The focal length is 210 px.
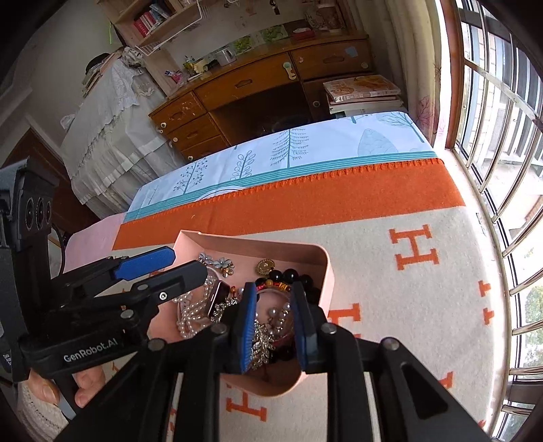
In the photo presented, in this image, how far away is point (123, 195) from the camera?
4.393ft

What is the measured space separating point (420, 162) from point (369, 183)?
83 mm

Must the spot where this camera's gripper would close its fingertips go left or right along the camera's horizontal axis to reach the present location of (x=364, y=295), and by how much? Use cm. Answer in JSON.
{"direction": "right", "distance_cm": 8.2}

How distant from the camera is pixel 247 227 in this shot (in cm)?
26.0

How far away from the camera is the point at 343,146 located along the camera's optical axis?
271 millimetres

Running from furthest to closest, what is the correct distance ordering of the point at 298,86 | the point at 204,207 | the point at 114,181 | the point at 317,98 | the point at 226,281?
the point at 114,181 → the point at 298,86 → the point at 317,98 → the point at 204,207 → the point at 226,281

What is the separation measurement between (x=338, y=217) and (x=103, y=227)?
44.47 inches

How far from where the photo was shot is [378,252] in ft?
0.596

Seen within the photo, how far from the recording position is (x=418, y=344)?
0.126 metres

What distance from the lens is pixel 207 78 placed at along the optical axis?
0.743 metres

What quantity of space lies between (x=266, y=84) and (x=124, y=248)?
0.854 metres

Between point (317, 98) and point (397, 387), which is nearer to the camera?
point (397, 387)

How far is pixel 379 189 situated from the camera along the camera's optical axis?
0.699 feet

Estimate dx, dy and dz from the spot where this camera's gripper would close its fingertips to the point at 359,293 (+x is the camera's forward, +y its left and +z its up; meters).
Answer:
(0.042, -0.078, -0.017)

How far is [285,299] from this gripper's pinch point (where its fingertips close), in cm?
6.7

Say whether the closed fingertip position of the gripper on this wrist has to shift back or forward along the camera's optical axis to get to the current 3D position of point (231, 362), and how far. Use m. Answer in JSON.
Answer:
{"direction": "back", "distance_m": 0.061}

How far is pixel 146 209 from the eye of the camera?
41.0 cm

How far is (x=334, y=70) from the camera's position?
0.647 metres

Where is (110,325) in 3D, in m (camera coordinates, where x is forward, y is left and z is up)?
(0.065, 0.073, -0.041)

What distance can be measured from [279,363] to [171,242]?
0.248 metres

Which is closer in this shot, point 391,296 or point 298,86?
point 391,296

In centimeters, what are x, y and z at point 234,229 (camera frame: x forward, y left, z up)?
(26.8, 4.9, 0.6)

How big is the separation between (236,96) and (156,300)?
1.006 meters

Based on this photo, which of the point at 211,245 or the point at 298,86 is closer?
the point at 211,245

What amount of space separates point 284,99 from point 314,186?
1046 millimetres

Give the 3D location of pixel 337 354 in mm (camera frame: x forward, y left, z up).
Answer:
(60, -23, -41)

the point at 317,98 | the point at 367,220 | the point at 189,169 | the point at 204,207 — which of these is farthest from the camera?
the point at 317,98
